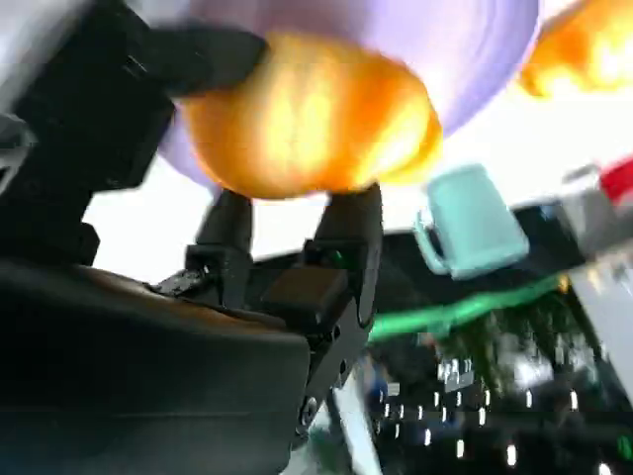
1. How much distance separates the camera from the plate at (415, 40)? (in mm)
approximately 201 mm
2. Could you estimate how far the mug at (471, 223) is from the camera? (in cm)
approximately 37.7 cm
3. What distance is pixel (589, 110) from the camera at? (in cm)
approximately 34.7 cm
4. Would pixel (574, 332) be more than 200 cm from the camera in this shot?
yes
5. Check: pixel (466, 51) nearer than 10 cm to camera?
no
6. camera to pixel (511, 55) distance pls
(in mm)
approximately 205 mm
